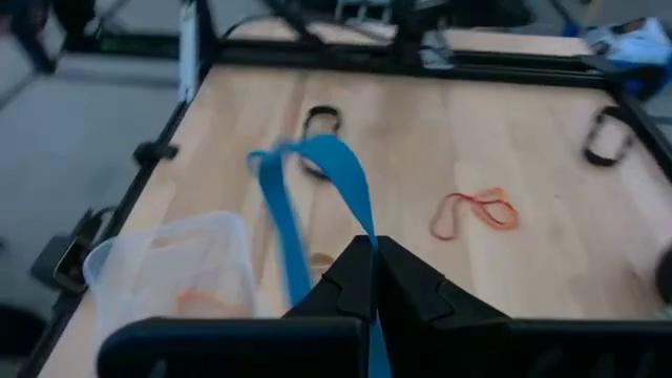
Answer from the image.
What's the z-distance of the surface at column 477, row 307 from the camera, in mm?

Roughly 62 millimeters

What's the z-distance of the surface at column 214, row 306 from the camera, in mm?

Roughly 352 millimeters

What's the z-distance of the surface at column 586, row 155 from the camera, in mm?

Roughly 493 millimeters

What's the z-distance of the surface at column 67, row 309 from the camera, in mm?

Roughly 340 millimeters

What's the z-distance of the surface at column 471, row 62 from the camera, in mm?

Roughly 627 millimeters

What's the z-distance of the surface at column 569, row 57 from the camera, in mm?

Roughly 629 millimeters

